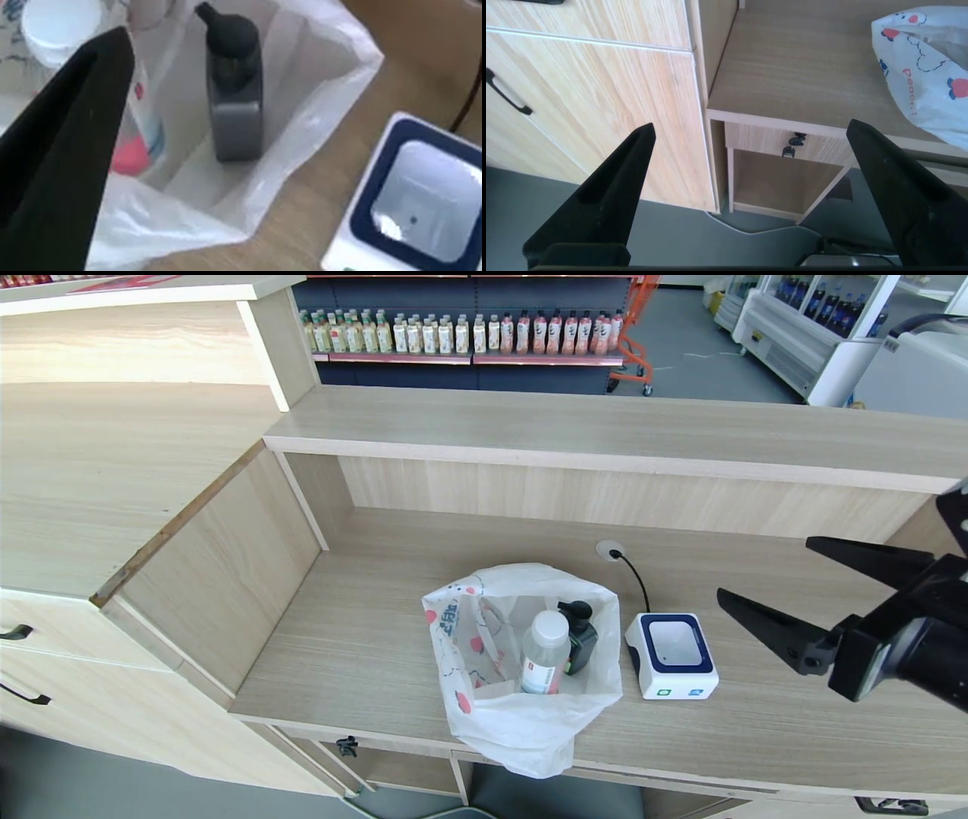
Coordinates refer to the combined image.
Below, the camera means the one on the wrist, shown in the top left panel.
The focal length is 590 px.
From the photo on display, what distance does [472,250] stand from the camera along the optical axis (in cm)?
35.9

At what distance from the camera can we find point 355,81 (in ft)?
1.301

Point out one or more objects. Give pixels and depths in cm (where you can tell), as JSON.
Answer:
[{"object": "bag", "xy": [299, 126], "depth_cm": 39.7}, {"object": "white barcode scanner", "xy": [422, 219], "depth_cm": 36.8}, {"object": "pump bottle", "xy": [231, 94], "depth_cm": 36.2}, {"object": "clear bottle", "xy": [70, 40]}]

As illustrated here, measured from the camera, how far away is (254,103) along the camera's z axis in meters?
0.361

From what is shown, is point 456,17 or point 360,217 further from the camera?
point 456,17

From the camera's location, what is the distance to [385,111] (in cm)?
46.6

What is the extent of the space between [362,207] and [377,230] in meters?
0.017

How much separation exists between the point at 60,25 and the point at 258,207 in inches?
6.54

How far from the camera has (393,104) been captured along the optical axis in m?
0.469

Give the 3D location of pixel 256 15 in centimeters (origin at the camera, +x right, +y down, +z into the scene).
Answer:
(1.3, -10.2, 49.1)

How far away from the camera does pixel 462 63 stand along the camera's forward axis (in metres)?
0.485

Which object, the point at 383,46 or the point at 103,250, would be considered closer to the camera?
the point at 103,250

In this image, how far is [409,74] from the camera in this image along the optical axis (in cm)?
48.1

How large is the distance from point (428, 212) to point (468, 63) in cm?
17.7

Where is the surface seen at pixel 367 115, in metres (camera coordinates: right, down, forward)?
(0.102, -0.016, 0.466)

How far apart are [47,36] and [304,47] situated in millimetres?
240

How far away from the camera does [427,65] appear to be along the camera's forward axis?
48.4cm
